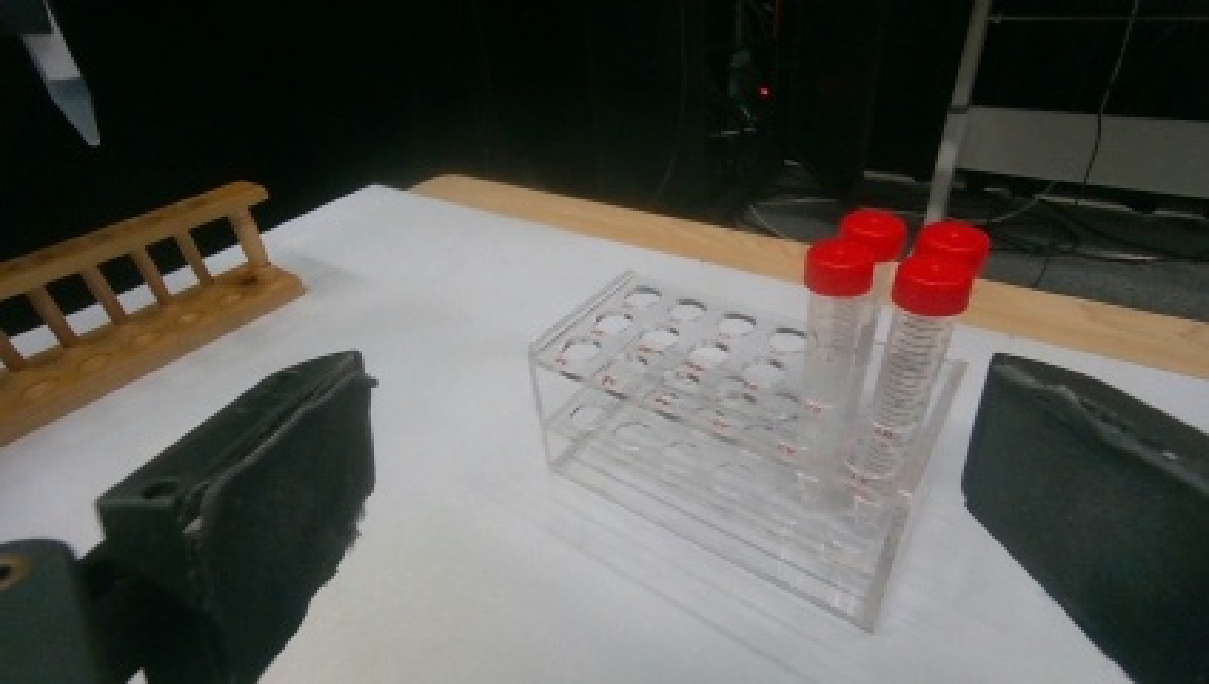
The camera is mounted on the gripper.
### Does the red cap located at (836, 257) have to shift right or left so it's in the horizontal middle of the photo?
Left.

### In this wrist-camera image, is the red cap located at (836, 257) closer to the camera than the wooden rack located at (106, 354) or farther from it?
Closer.

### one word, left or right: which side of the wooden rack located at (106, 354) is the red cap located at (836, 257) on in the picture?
Right.

